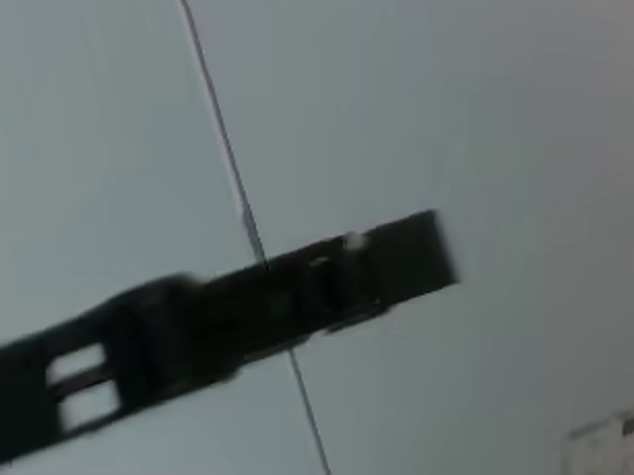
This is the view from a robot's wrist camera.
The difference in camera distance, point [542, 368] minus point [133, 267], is -15.2 cm.
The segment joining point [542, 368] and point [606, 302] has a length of 4.2 cm.
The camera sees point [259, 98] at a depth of 55.6 cm.
